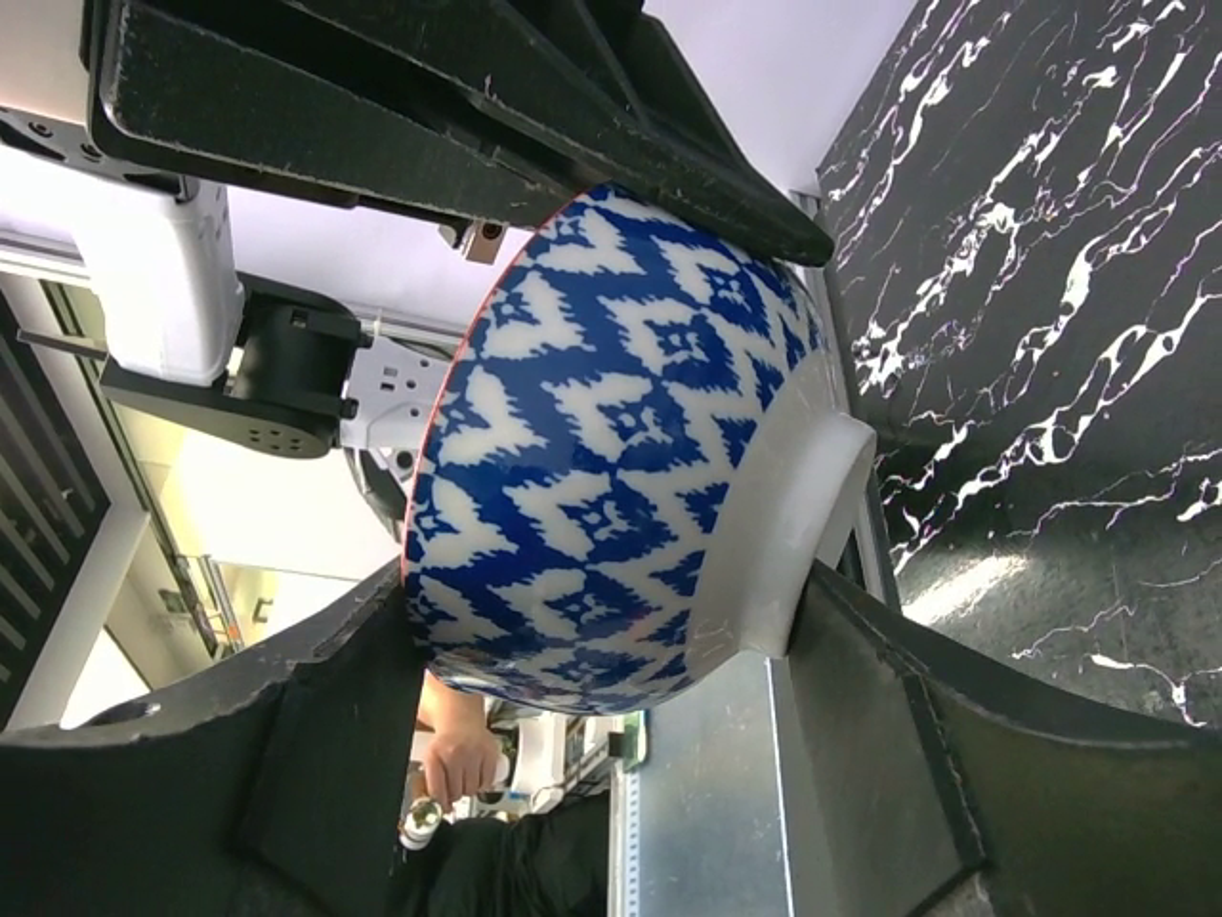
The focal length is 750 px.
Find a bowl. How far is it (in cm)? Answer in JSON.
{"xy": [642, 463], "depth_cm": 11.0}
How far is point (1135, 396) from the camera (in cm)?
31.6
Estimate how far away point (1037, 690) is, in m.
0.078
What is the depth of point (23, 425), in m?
3.223
